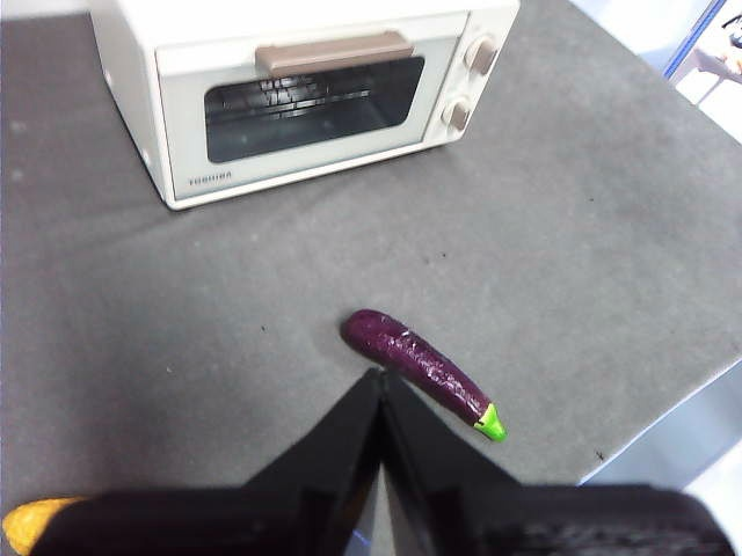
Find the true width of the eggplant. Report lengths in mm.
It's about 34 mm across.
What's the camera depth reading for the handle in mm?
Depth: 421 mm.
How long is the eggplant in reality in mm?
154 mm end to end.
Give me the depth of the eggplant. Report lengths in mm.
Around 466 mm.
